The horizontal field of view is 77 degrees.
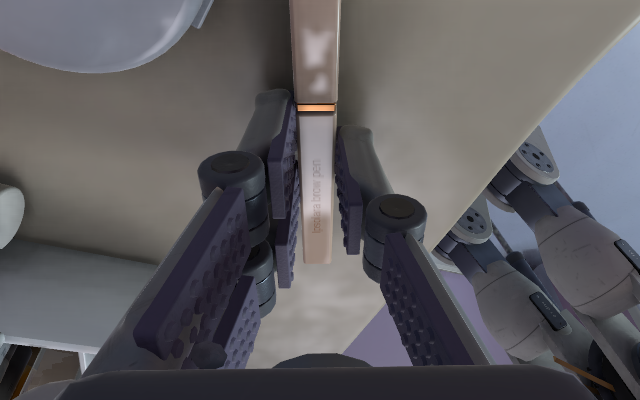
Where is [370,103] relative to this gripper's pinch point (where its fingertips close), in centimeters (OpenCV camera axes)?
(1.9, -2.5, 1.1)

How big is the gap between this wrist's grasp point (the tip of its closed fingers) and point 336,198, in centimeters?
4.8

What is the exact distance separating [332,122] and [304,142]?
12mm

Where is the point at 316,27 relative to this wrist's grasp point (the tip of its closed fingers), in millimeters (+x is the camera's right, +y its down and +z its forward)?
(0, -37, -26)

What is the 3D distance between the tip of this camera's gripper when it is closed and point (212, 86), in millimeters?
47

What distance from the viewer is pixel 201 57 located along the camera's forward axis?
0.130m

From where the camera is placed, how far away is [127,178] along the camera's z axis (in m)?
0.169

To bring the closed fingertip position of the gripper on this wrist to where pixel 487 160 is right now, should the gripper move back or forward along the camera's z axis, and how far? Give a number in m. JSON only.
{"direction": "forward", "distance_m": 0.031}

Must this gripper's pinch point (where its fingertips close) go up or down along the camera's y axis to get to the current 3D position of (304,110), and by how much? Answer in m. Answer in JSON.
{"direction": "up", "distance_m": 0.019}

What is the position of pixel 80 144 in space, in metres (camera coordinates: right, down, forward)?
(-0.093, -0.021, 0.156)

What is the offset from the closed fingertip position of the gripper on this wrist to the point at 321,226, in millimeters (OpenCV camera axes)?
(2, 20, 35)

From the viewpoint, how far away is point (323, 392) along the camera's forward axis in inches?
0.85

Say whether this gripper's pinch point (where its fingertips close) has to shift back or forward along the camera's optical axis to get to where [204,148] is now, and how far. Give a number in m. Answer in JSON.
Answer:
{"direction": "forward", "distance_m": 0.025}

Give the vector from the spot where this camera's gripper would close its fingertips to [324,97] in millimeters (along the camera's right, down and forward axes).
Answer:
(2, -22, -11)

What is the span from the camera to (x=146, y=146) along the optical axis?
15.7 cm

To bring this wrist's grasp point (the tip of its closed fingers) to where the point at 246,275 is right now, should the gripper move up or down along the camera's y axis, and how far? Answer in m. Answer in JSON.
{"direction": "down", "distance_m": 0.028}

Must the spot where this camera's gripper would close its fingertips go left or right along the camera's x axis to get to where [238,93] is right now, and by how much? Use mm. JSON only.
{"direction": "left", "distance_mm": 27}

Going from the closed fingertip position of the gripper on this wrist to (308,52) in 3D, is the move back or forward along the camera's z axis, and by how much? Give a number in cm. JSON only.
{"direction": "back", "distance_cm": 2.1}

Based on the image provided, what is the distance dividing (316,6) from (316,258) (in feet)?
0.366
